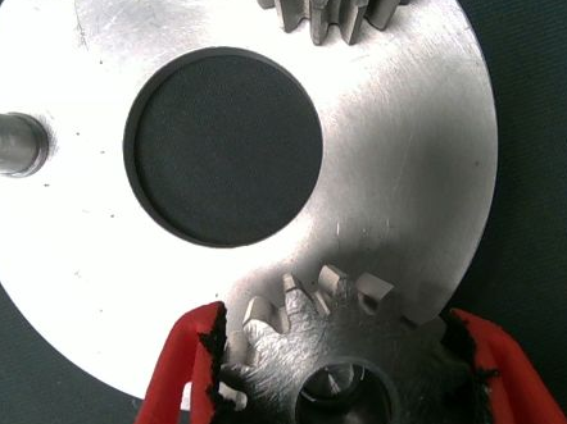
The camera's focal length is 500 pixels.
Give a pixel on the shiny carrier disc, and its distance along the optical axis in metres.
[407, 186], 0.124 m
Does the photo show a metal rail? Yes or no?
No.
